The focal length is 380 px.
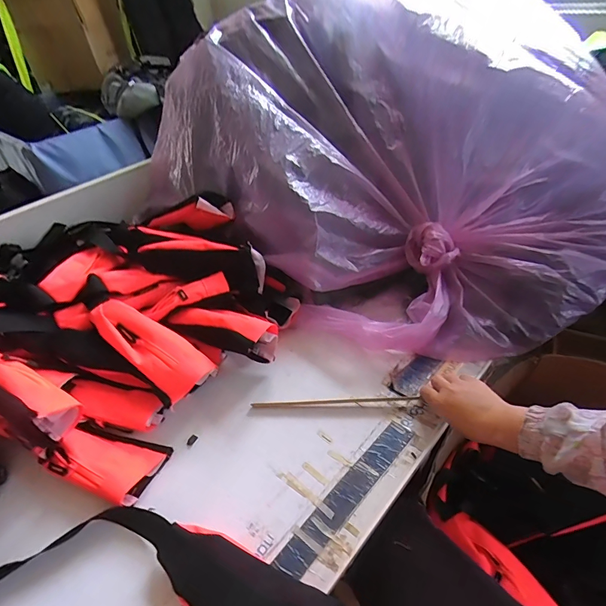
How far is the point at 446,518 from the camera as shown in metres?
0.804

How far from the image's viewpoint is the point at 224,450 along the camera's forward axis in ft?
1.854

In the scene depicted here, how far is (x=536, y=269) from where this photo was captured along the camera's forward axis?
0.637 meters

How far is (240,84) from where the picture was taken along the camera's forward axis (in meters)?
0.858

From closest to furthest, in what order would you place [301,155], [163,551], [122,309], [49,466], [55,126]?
[163,551] < [49,466] < [122,309] < [301,155] < [55,126]

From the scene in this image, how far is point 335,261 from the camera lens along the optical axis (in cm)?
72.6

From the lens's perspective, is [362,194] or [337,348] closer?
[337,348]

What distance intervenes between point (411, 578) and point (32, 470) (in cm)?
57.9

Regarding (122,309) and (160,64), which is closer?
(122,309)

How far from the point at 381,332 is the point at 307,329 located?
148 mm

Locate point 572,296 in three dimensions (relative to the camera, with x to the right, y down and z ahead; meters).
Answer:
(0.440, -0.007, 0.626)

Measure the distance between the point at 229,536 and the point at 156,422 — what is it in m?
0.225

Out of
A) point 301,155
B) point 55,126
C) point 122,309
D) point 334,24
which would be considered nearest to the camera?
point 122,309

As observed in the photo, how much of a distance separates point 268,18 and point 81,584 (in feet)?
3.626

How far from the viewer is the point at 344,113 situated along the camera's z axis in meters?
0.848

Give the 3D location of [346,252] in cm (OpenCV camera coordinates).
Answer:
(8.3, -9.3, 75.0)

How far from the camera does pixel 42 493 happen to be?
52.5cm

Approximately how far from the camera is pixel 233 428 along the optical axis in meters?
0.593

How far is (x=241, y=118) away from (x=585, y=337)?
127.3cm

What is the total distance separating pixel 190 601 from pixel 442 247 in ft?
2.123

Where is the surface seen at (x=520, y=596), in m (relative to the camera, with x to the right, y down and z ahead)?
(0.406, 0.547, 0.653)

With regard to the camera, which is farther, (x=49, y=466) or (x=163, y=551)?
(x=49, y=466)

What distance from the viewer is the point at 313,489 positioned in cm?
50.6
